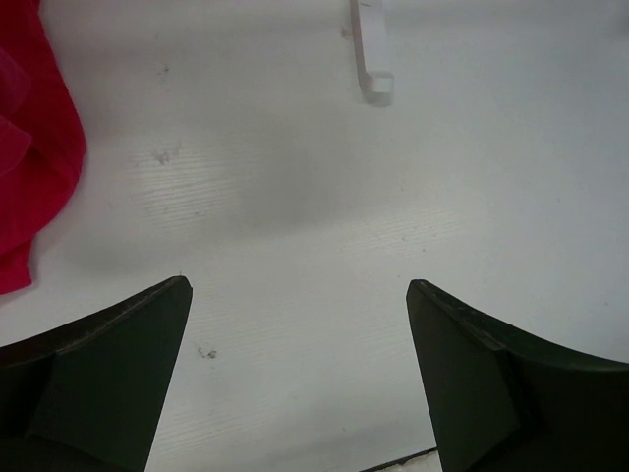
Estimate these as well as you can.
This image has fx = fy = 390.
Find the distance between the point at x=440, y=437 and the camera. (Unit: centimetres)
Depth: 11.3 cm.
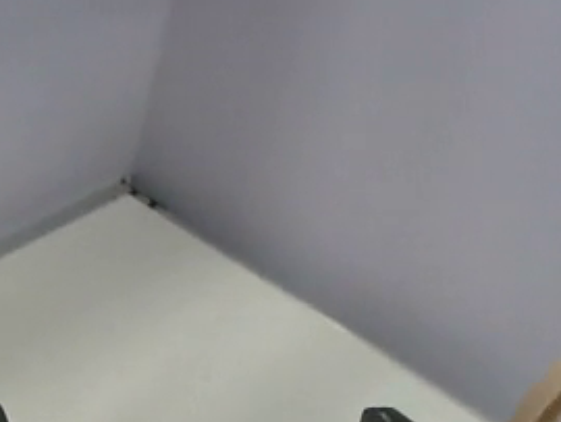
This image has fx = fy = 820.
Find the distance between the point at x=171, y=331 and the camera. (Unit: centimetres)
Depth: 79.3 cm.
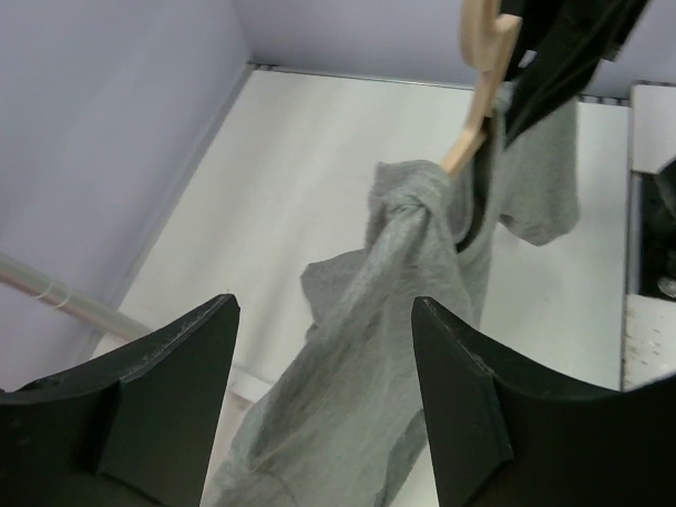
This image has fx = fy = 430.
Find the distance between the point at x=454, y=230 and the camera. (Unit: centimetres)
Depth: 22.5 cm.
